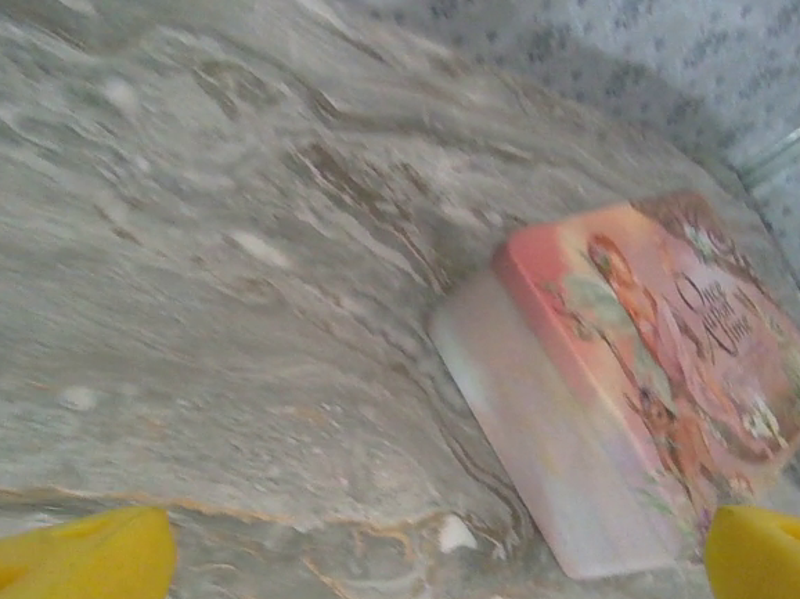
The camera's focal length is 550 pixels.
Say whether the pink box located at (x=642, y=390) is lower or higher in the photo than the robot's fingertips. Higher
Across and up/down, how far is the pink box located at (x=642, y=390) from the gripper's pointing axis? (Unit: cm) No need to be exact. Right 10 centimeters; down 7 centimeters
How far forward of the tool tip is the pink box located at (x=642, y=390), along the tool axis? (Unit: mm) 156 millimeters
